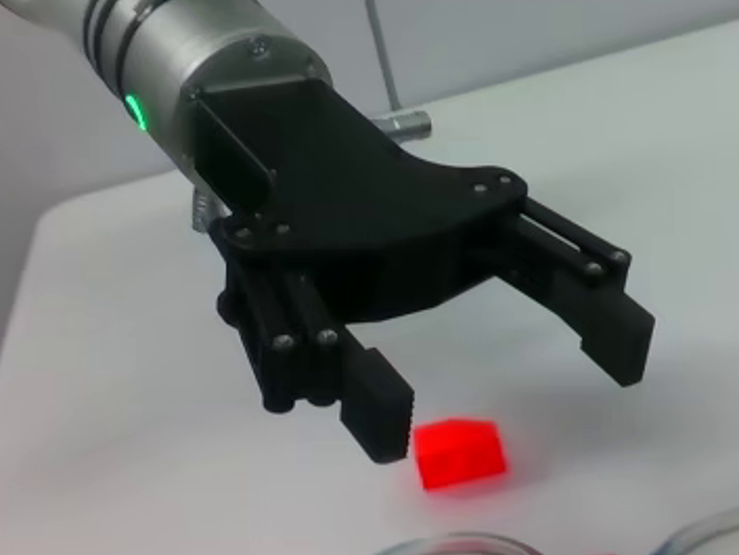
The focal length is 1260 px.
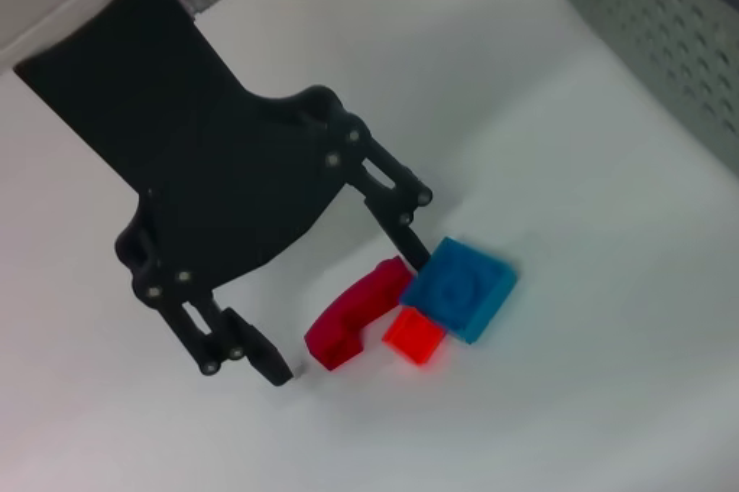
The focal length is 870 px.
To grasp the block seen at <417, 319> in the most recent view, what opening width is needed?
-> 1.9 cm.
